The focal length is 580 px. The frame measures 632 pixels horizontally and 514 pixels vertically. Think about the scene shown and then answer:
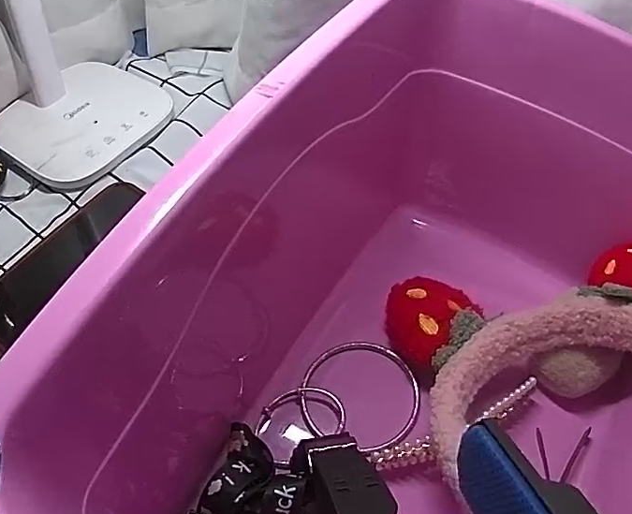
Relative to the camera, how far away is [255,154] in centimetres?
21.3

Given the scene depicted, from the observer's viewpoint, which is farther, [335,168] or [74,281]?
[335,168]

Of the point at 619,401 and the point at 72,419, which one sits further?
the point at 619,401

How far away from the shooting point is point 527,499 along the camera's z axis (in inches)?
3.38

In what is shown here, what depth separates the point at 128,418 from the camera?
7.69 inches

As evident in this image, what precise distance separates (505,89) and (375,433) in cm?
21.8

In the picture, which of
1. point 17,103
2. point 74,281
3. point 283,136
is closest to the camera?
point 74,281

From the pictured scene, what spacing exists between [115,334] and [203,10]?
0.42 metres

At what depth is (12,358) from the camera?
0.466 feet

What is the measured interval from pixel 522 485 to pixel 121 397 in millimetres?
141

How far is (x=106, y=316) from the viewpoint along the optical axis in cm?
16.1

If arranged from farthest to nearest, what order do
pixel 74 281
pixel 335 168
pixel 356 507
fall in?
pixel 335 168 → pixel 356 507 → pixel 74 281

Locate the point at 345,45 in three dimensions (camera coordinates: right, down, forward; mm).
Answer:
(15, -94, 246)

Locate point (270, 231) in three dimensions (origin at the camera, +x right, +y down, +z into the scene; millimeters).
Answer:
(-20, -11, 251)

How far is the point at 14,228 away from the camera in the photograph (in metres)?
0.40

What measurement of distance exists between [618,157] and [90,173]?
376mm

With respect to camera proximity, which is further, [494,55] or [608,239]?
[608,239]

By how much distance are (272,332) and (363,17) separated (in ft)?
0.55

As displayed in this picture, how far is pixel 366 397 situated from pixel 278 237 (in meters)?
0.13

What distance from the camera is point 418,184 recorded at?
40.2 cm

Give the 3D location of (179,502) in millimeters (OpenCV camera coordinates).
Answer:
(-66, 125, 267)

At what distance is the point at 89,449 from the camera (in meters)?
0.18

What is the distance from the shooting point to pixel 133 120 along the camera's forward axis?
45.6 centimetres
